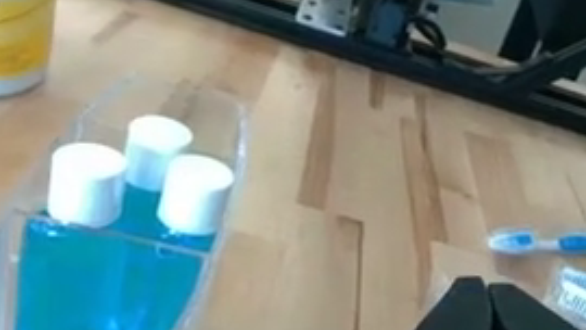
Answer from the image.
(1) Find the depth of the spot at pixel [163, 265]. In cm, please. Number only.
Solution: 25
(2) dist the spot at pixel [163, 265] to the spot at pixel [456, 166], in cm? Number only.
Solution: 34
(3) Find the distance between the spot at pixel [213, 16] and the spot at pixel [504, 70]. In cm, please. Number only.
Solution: 29
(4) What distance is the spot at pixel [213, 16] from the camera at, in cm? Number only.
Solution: 68
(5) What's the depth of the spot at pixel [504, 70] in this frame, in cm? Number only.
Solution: 69
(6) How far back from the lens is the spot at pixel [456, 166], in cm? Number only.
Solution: 54
